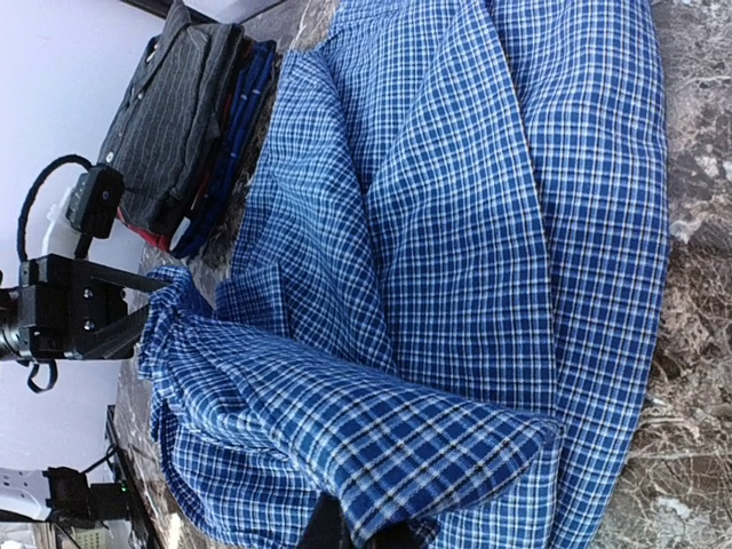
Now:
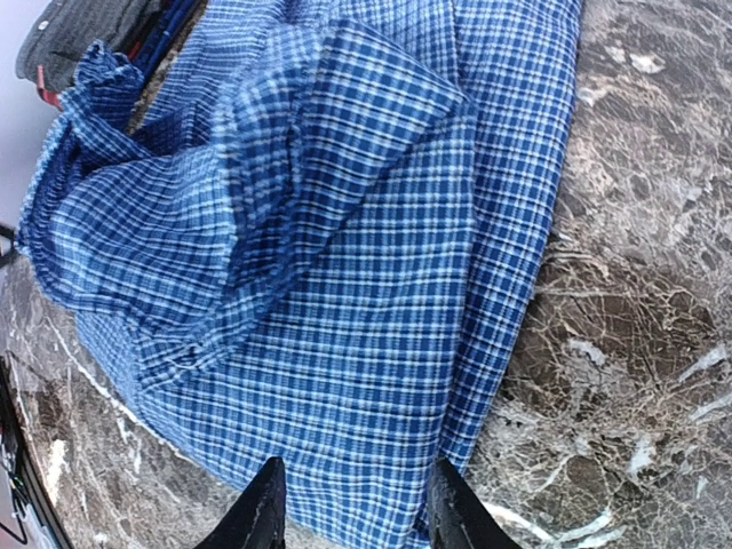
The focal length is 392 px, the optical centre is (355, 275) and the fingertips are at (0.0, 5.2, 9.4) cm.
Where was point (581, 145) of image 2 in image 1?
[677, 296]
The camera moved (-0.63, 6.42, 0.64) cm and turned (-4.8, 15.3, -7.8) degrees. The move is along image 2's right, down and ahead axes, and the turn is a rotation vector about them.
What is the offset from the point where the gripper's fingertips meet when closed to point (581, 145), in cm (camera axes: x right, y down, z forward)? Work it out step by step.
Same point in image 1: (677, 296)
Lens distortion: too large to triangulate
Depth ≈ 13.6 cm
Right of the camera ≈ 9.2 cm
Down from the camera ≈ -5.3 cm
From the fingertips = (right, down, depth) - fingertips = (9.2, -5.3, 13.6) - (0.0, 5.2, 9.4) = (9.2, -10.5, 4.2) cm
Is that point where the fingertips would close? no
